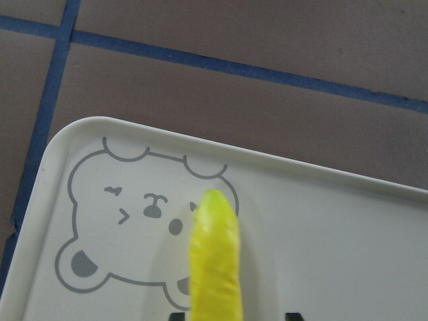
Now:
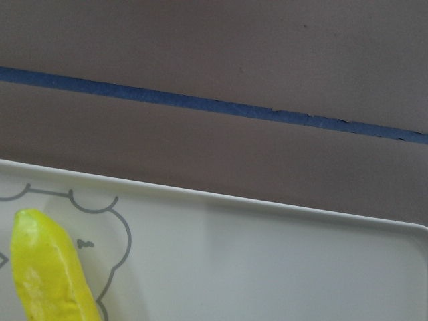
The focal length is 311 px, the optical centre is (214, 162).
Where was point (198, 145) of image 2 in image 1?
[300, 121]
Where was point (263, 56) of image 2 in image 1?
[362, 39]
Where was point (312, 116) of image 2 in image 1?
[410, 99]
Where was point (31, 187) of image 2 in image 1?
[151, 151]
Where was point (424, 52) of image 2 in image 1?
out of view
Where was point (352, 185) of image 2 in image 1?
out of view
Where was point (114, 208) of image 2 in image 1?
[223, 175]
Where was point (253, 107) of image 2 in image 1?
[353, 87]
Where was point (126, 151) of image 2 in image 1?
[233, 123]
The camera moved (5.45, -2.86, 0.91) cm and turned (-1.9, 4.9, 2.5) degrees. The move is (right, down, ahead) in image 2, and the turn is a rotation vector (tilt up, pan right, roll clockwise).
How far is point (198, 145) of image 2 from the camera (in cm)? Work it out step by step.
In image 1: (300, 121)
Lens distortion: small
With the camera's turn undone = (300, 121) rotated by (1.9, -4.9, -2.5) degrees = (270, 108)
Disparity in x = 270 − 198 = 72 px
Pixels from centre = 270 − 214 = 56 px
Depth = (focal length × move right − pixels from centre × move ahead) / disparity = (311 × 5.45 − 56 × 0.91) / 72 = (1694.95 − 50.96) / 72 = 1643.99 / 72 = 22.8 cm
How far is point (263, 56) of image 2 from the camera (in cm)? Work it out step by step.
In image 1: (362, 39)
Lens distortion: small
With the camera's turn undone = (362, 39) rotated by (1.9, -4.9, -2.5) degrees = (327, 26)
Disparity in x = 327 − 263 = 64 px
Pixels from centre = 327 − 214 = 113 px
Depth = (focal length × move right − pixels from centre × move ahead) / disparity = (311 × 5.45 − 113 × 0.91) / 64 = (1694.95 − 102.83) / 64 = 1592.12 / 64 = 24.9 cm
